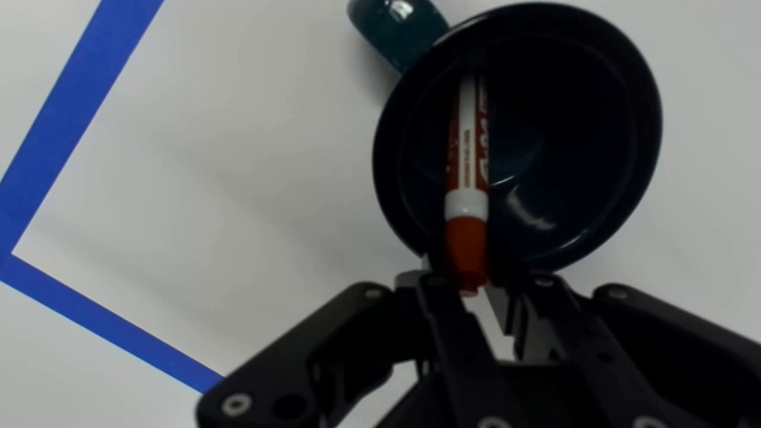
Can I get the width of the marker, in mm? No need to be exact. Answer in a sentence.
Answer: My estimate is 16 mm.
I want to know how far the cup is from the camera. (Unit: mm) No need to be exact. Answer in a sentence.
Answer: That's 161 mm.
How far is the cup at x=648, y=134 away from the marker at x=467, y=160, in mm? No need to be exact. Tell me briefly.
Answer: Just about 67 mm.
